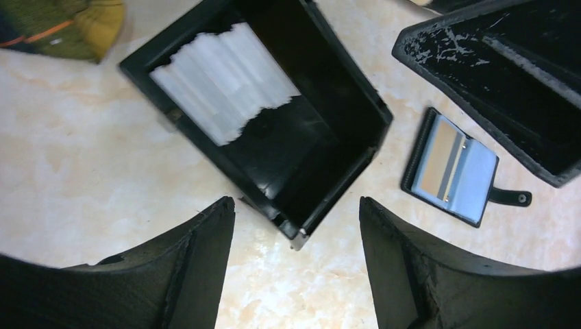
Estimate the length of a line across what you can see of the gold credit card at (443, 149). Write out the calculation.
Physical span ≈ 8.7 cm
Edges: (430, 193), (451, 125)
Span in the image = √((451 − 430)² + (193 − 125)²) = 71 px
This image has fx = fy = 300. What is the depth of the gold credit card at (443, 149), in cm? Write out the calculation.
Distance = focal length × physical span / span in the image = 300 × 8.7 / 71 = 36.8 cm
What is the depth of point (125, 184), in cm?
21.8
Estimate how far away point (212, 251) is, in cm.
10.9
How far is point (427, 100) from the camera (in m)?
0.349
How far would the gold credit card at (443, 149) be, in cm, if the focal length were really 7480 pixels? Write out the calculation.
Distance = focal length × physical span / span in the image = 7480 × 8.7 / 71 = 916.6 cm
